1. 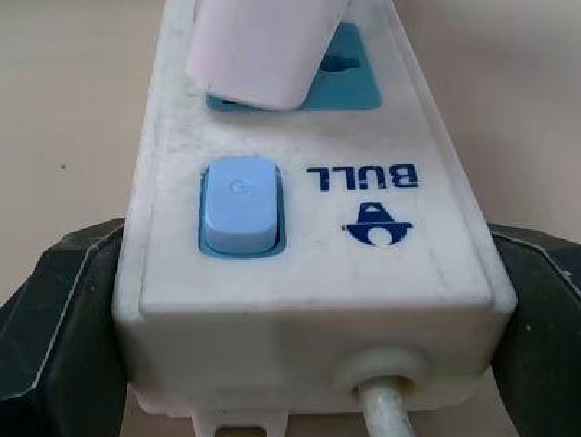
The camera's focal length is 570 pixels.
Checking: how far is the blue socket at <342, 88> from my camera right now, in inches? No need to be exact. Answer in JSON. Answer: {"estimate_in": 4}
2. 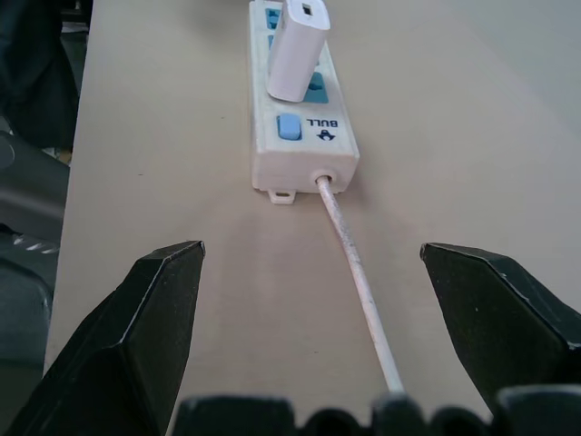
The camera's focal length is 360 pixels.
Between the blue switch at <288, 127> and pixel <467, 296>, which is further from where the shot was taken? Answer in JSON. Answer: {"estimate": "blue switch at <288, 127>"}
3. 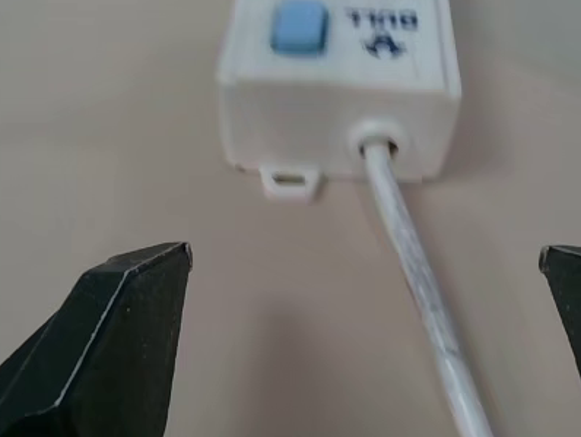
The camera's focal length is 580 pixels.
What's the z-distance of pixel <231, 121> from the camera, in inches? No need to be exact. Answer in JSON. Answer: {"estimate_in": 6}
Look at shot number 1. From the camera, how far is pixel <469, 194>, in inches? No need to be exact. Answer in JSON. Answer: {"estimate_in": 4}
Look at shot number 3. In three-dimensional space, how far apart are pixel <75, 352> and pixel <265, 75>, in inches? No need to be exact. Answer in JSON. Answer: {"estimate_in": 4}
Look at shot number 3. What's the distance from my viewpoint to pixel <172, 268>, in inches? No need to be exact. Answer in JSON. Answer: {"estimate_in": 4}
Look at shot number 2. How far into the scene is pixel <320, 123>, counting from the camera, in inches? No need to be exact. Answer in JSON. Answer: {"estimate_in": 8}
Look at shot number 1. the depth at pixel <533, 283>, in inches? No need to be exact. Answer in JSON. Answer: {"estimate_in": 3}
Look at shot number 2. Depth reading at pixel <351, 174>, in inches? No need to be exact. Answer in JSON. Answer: {"estimate_in": 8}
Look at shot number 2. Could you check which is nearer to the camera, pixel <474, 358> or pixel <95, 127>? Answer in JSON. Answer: {"estimate": "pixel <474, 358>"}
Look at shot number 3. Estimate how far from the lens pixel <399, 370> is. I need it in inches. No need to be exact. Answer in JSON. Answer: {"estimate_in": 5}
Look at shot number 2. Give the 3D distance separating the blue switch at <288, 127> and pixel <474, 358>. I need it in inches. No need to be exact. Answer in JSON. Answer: {"estimate_in": 6}
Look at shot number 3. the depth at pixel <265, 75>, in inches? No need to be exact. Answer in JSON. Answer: {"estimate_in": 6}
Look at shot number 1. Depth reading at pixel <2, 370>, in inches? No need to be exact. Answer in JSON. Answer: {"estimate_in": 2}
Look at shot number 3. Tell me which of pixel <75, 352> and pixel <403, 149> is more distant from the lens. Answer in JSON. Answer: {"estimate": "pixel <403, 149>"}
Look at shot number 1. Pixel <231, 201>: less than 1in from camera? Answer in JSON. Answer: {"estimate": false}
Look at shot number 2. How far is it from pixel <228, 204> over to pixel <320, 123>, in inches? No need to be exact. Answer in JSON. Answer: {"estimate_in": 3}
